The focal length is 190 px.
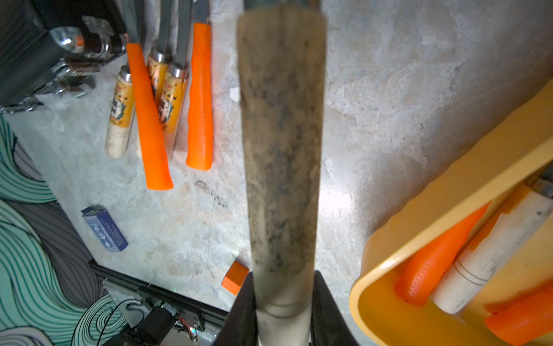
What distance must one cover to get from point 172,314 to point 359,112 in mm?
581

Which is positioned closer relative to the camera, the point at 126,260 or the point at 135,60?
the point at 135,60

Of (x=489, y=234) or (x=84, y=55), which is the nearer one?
(x=489, y=234)

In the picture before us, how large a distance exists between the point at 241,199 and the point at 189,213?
0.111 meters

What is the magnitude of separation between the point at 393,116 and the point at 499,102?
6.7 cm

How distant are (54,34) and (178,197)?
208mm

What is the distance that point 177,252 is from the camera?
1.239 ft

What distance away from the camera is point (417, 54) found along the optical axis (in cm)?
14.3

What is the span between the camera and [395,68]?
0.493 feet

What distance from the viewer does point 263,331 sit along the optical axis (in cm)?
6.2

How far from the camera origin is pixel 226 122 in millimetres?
220

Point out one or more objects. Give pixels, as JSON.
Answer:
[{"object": "yellow tray", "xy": [448, 195]}, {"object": "smudged pale handle", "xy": [282, 149]}]

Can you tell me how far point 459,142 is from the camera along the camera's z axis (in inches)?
6.14

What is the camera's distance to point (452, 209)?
110 millimetres

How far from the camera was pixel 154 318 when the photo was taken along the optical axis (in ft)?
1.464

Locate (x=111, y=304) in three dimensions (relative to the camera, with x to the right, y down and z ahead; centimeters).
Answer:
(-57.0, 41.4, 64.7)

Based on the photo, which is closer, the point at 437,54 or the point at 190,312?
the point at 437,54

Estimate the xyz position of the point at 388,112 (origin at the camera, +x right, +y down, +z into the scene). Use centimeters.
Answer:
(9.0, -4.6, 16.4)
